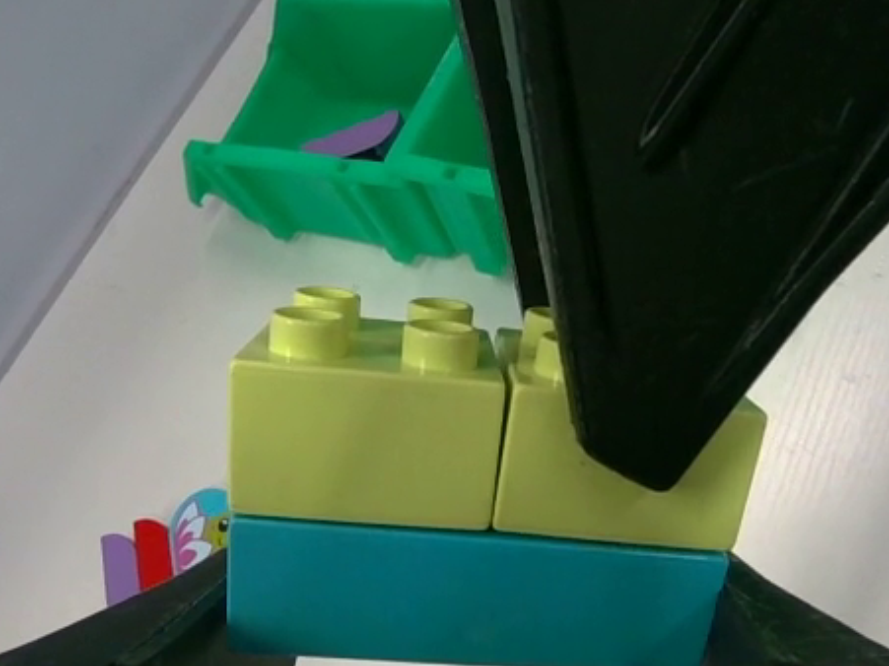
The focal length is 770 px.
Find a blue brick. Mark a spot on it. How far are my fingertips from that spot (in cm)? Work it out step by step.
Where the fingertips would meet: at (473, 537), depth ≈ 14.9 cm
Blue brick: at (320, 590), depth ≈ 9.6 cm
Ahead = object depth - fingertip depth = 9.6 - 14.9 = -5.3 cm
Right of the fingertips ≈ -1.7 cm
Down from the fingertips ≈ 0.1 cm
Total distance = √(ahead² + right² + down²) = √((-5.3)² + (-1.7)² + 0.1²) = 5.6 cm
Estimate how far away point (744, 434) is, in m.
0.093
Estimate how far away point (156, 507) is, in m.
0.419
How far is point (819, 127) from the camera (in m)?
0.071
